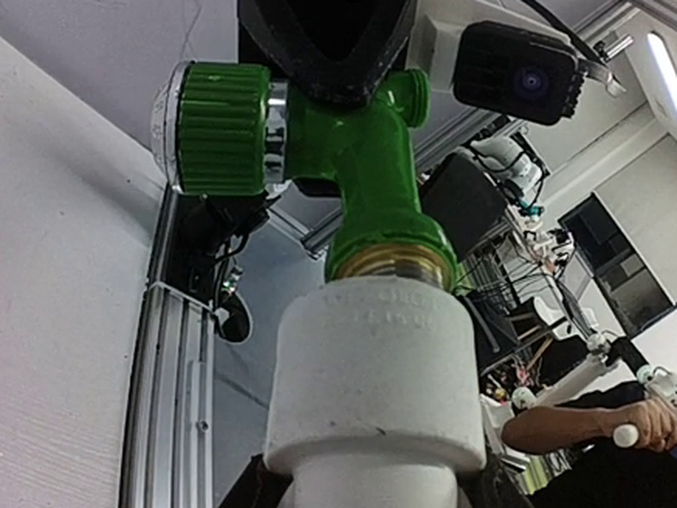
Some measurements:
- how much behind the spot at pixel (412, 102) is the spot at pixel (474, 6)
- 1.5 inches.
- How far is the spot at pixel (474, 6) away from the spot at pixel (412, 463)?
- 7.3 inches.
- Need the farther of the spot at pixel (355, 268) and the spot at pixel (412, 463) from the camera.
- The spot at pixel (355, 268).
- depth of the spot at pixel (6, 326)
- 17.0 inches.
